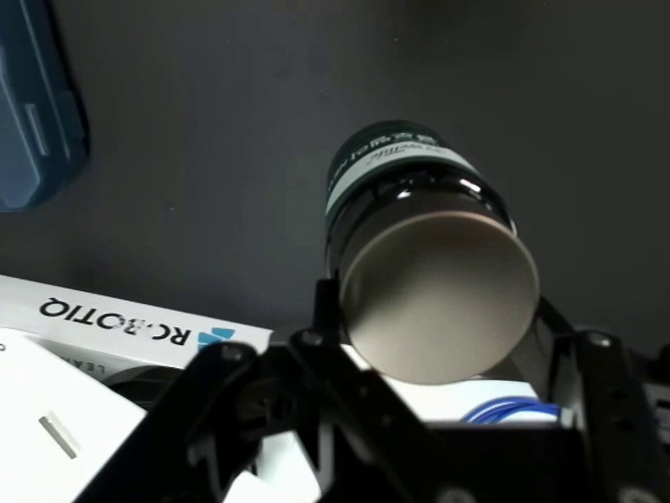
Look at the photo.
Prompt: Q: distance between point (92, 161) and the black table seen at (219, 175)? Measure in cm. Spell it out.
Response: Thirteen centimetres.

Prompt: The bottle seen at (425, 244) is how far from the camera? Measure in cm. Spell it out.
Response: Fourteen centimetres.

